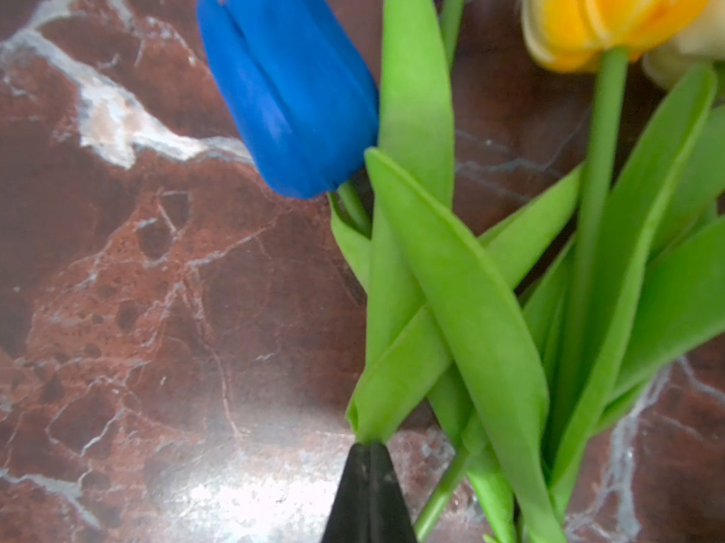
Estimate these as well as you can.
[INFO] fingertips to the green tulip stem located at <362, 216> along approach axis: 1 inch.
[INFO] tool-frame planar TCP move to the yellow tulip located at <578, 19>: Right by 2 inches; up by 4 inches.
[INFO] up-down alignment to the blue tulip located at <295, 79>, tool frame: Up by 4 inches.
[INFO] the blue tulip located at <295, 79> z-depth: 3 inches.
[INFO] left or right from the gripper to the blue tulip located at <295, 79>: Left.
